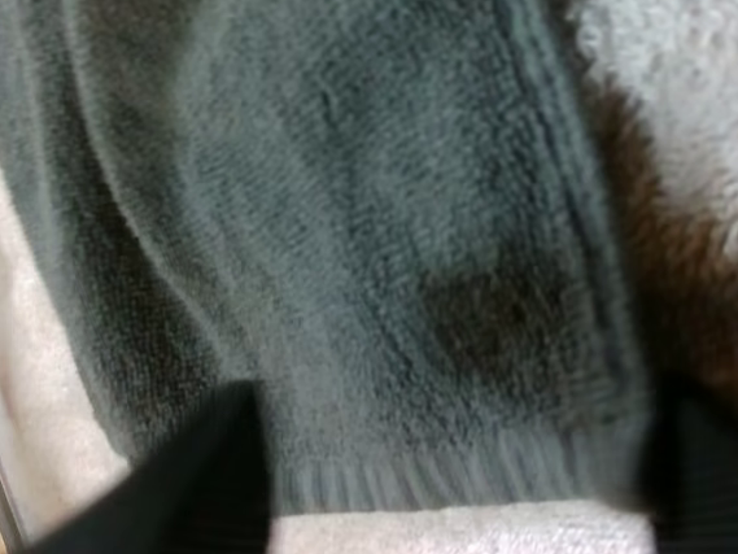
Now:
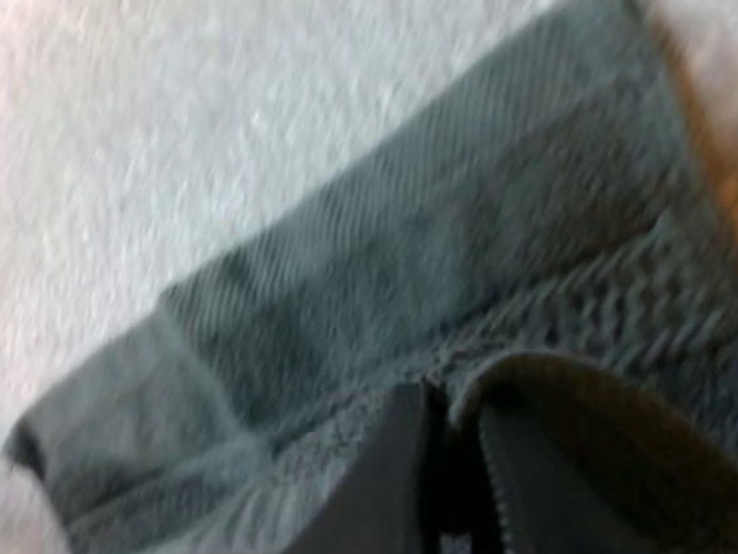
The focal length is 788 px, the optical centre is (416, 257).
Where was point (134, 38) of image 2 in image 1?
out of view
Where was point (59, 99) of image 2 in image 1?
out of view
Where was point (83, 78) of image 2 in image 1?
out of view
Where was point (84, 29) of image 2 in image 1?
out of view
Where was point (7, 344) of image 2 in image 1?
out of view
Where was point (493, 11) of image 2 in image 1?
out of view
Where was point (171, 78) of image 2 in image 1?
out of view
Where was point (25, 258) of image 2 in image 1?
out of view
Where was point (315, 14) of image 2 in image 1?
out of view
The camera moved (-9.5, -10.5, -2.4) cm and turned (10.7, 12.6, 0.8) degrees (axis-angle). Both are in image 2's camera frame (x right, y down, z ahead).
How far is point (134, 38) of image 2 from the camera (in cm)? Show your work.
Match in image 1: out of view, so can't triangulate
Depth ≈ 25.3 cm
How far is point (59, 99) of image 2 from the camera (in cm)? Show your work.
Match in image 1: out of view, so can't triangulate
Depth ≈ 28.1 cm
